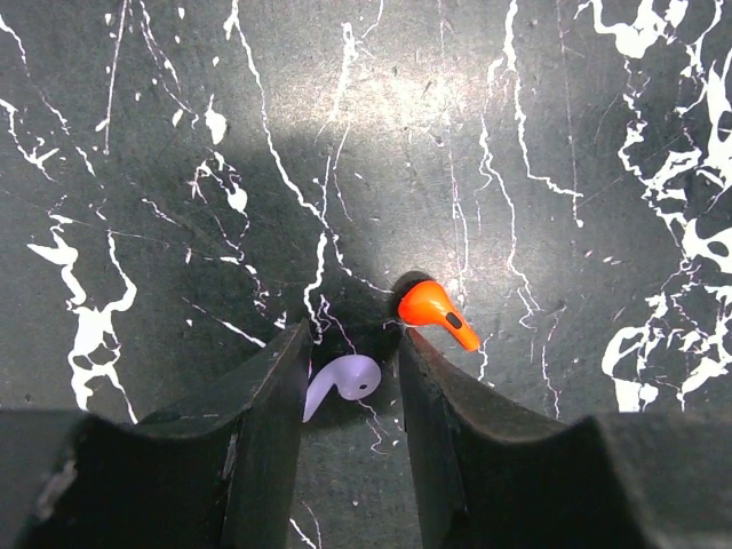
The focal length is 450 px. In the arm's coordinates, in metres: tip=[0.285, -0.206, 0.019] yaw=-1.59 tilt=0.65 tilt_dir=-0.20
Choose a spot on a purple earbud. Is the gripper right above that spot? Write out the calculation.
Purple earbud: pixel (355, 374)
Spot straight below the gripper: (351, 331)
Error right in the image ≈ 0.000 m
Error up in the image ≈ -0.014 m
Image right, in the arm's axes = (cos(yaw), sin(yaw)) = (cos(-1.59), sin(-1.59)) = (-0.019, -1.000)
Image up, in the arm's axes = (-sin(yaw), cos(yaw)) = (1.000, -0.019)
Move = error right · image right + error up · image up = 0.000 · (-0.019, -1.000) + (-0.014) · (1.000, -0.019) = (-0.014, 0.000) m
Goal = tip + move = (0.285, -0.206) + (-0.014, 0.000) = (0.271, -0.206) m
Distance to move = √((-0.014)² + 0.000²) = 0.014 m
Lined up (within 0.02 m)? 0.014 < 0.02, so yes
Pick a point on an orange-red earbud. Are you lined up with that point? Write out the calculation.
Orange-red earbud: pixel (426, 303)
Spot straight below the gripper: (351, 331)
Error right in the image ≈ 0.022 m
Error up in the image ≈ 0.012 m
Image right, in the arm's axes = (cos(yaw), sin(yaw)) = (cos(-1.59), sin(-1.59)) = (-0.019, -1.000)
Image up, in the arm's axes = (-sin(yaw), cos(yaw)) = (1.000, -0.019)
Move = error right · image right + error up · image up = 0.022 · (-0.019, -1.000) + 0.012 · (1.000, -0.019) = (0.012, -0.022) m
Goal = tip + move = (0.285, -0.206) + (0.012, -0.022) = (0.297, -0.228) m
Distance to move = √(0.012² + (-0.022)²) = 0.025 m
Lined up (within 0.02 m)? 0.025 ≥ 0.02, so no
